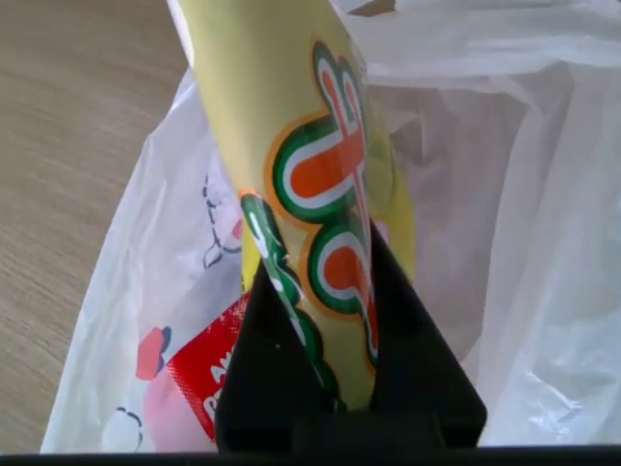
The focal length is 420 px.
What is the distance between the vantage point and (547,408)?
0.736ft

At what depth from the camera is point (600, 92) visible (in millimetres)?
256

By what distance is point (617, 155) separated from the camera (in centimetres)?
24.8

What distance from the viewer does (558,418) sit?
0.733 feet

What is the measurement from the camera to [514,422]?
8.76 inches

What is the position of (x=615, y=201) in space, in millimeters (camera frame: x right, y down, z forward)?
(167, -17, 243)

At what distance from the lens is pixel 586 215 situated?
0.242m

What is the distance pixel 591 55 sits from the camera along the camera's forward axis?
0.851 ft

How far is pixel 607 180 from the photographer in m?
0.246

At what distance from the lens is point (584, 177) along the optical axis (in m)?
0.247

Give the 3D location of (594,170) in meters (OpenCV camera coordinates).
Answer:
(0.159, -0.035, 0.248)
